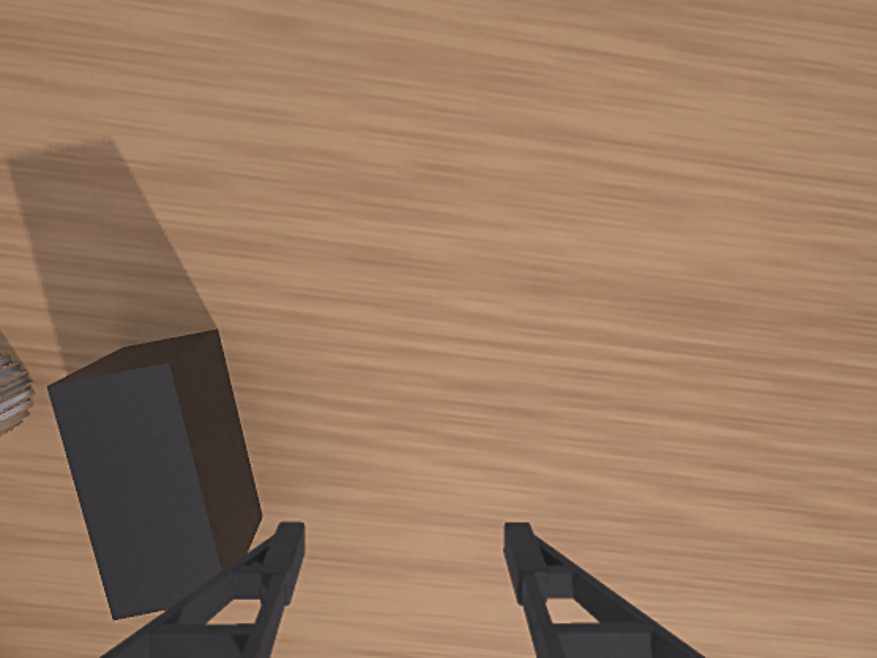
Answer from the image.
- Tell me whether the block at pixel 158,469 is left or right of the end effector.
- Left
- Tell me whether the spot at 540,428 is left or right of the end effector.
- Right
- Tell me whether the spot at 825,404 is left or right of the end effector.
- Right
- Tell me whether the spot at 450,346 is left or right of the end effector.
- Right
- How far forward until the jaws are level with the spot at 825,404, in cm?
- 16.4 cm
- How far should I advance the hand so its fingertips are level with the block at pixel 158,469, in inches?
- 3.9 in
